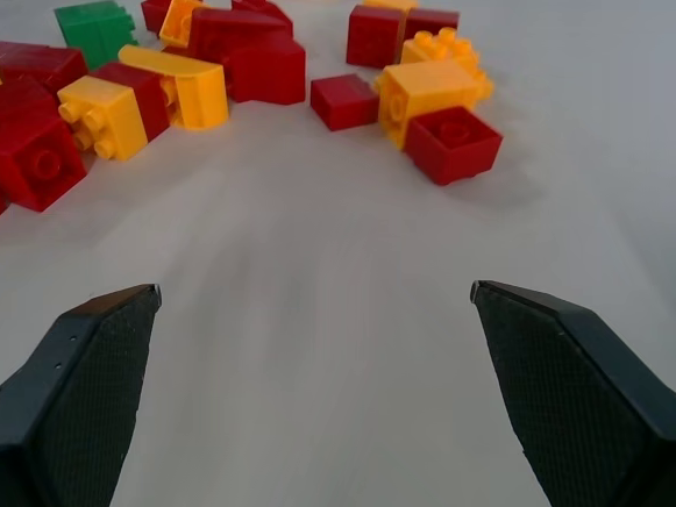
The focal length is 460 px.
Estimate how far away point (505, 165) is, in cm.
22.7
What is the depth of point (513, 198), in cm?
21.1
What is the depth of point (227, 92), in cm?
26.2
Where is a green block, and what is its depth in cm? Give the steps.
Position in the image: (98, 28)
Edges: (67, 42), (130, 16)
Apparent size = √((130 - 67)² + (42 - 16)²) = 68 px
Real size ≈ 4.0 cm
Depth = focal length · real size / apparent size = 460 · 4.0 / 68 = 27.1 cm
